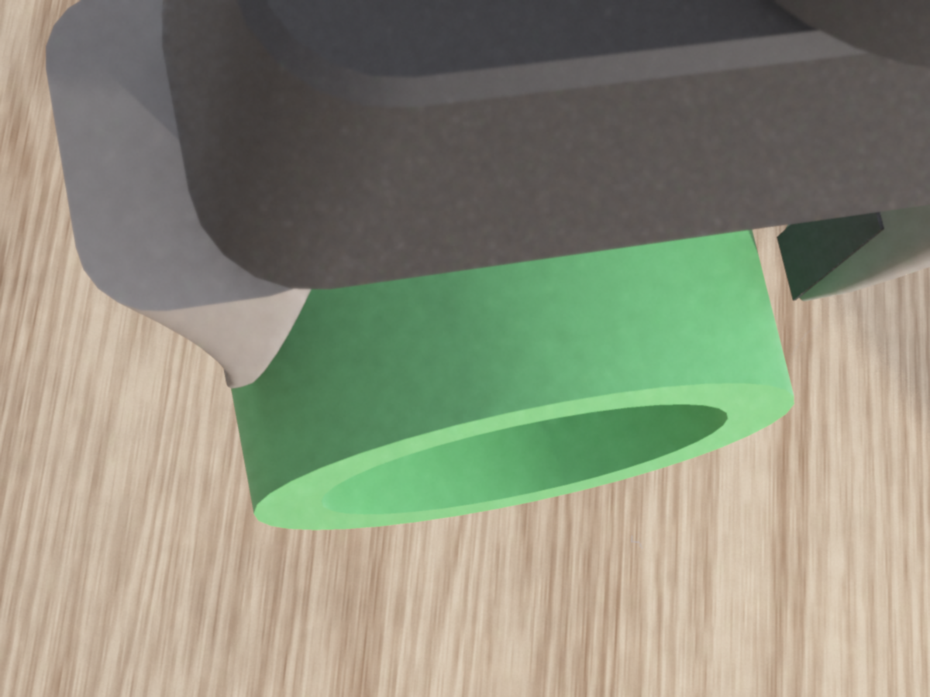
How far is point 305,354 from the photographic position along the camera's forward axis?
32.7cm

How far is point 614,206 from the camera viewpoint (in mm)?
215

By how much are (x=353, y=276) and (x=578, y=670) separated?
481 millimetres

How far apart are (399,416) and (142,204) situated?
93 millimetres

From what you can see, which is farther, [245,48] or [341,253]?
[341,253]

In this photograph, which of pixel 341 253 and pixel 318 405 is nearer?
pixel 341 253

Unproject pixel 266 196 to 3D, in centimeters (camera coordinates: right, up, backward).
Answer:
(-2.0, 1.5, -20.0)

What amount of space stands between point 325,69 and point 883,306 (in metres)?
0.61

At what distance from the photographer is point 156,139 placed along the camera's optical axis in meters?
0.23

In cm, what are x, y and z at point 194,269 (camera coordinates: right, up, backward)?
(-3.2, 0.9, -23.0)

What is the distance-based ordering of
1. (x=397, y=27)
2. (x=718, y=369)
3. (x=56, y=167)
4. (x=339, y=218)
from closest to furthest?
(x=397, y=27), (x=339, y=218), (x=718, y=369), (x=56, y=167)

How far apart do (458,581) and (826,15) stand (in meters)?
0.53

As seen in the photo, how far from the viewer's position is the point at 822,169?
8.58 inches

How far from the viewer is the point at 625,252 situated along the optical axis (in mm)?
321

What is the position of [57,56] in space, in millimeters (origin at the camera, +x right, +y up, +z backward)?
(-49, 35, -234)

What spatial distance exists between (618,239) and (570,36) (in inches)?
2.21

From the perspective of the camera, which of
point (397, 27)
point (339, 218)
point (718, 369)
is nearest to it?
point (397, 27)

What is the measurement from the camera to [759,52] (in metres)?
0.18

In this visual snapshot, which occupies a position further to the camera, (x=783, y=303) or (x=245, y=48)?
(x=783, y=303)

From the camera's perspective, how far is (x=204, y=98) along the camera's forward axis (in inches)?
7.84

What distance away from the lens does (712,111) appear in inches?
7.52

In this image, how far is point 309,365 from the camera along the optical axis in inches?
12.85

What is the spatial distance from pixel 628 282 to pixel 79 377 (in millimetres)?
424
